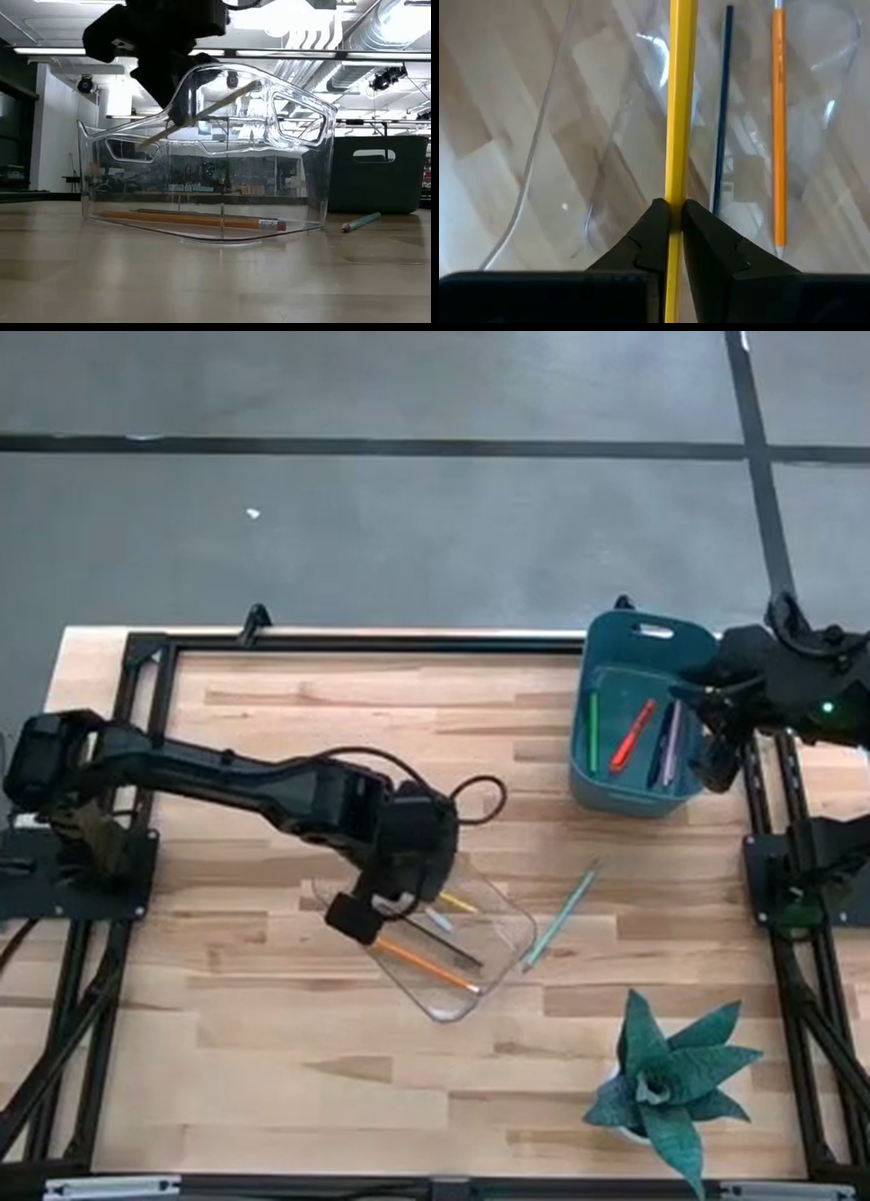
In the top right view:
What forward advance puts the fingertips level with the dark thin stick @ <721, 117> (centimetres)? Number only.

11.2

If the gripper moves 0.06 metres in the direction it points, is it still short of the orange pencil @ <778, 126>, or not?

Yes

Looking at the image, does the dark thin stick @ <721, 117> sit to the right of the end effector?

Yes

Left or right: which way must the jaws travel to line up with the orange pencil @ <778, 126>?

right

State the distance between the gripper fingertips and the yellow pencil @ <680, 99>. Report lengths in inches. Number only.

1.7

